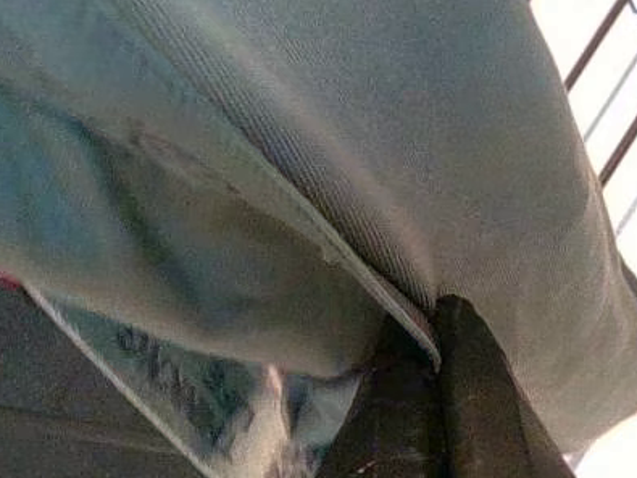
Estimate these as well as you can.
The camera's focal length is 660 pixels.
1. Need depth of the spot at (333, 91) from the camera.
Estimated at 3 inches.
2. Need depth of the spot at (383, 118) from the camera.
Estimated at 3 inches.
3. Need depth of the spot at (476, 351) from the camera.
Estimated at 3 inches.
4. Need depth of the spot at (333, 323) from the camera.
Estimated at 4 inches.
